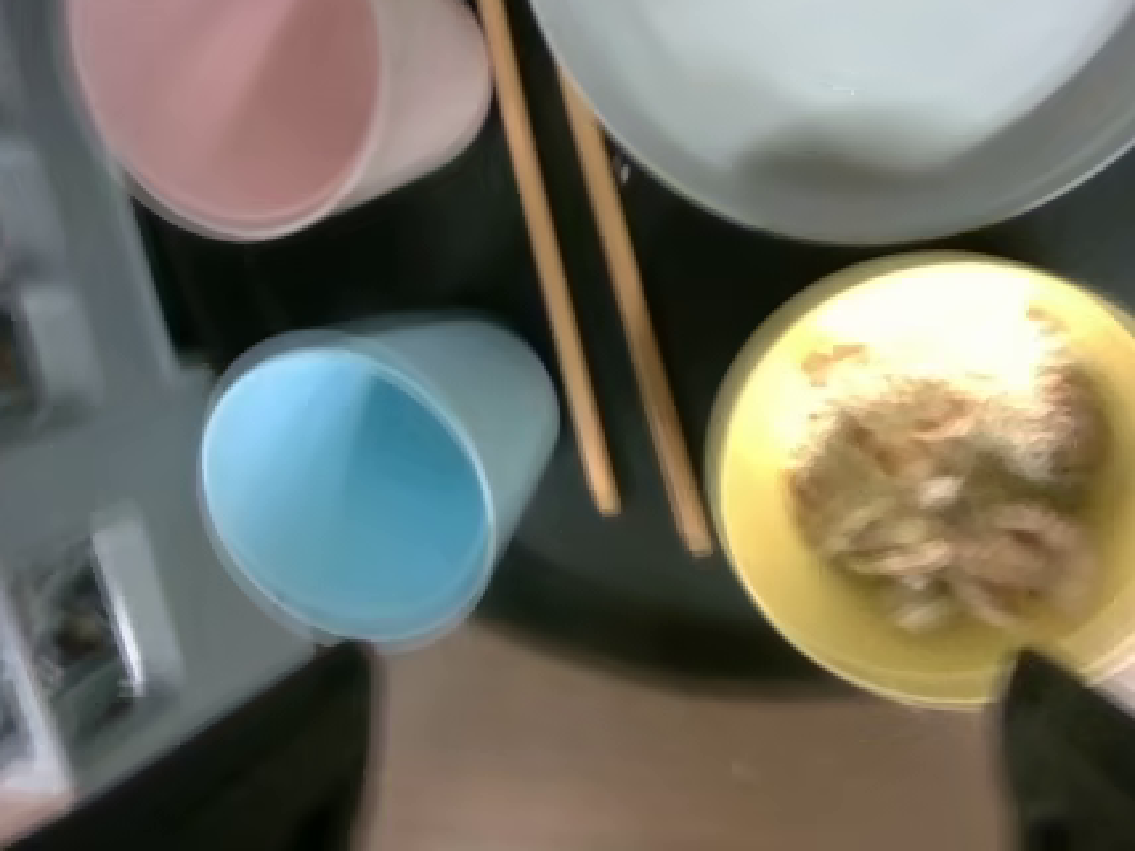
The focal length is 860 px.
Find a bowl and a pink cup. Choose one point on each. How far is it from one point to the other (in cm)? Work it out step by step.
Bowl: pixel (910, 295), depth: about 21.2 cm
Pink cup: pixel (279, 59), depth: about 20.0 cm
Difference in the image plane: about 16.0 cm
Depth difference = 21.2 - 20.0 = 1.2 cm
Distance = sqrt(difference in the image plane^2 + depth difference^2) = sqrt(16.0^2 + 1.2^2) = 16.0 cm
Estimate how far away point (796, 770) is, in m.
0.301
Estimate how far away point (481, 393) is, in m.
0.216
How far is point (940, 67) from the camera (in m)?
0.231
